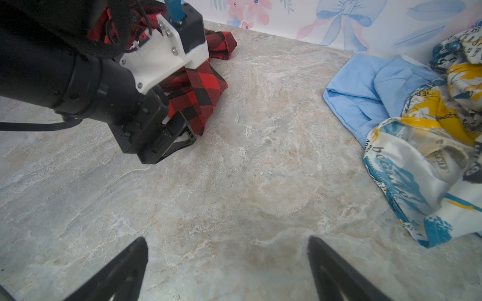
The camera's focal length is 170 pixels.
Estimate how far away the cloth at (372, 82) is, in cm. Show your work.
Actual size: about 16.9 cm
Endpoints: (350, 59), (401, 111)
Size in pixels = sqrt((401 - 350)^2 + (111 - 59)^2) = 73 px
Distance = focal length * actual size / size in pixels = 170 * 16.9 / 73 = 39.4 cm
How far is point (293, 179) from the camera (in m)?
0.28
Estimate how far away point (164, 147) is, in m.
0.19
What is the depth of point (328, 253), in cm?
7.3
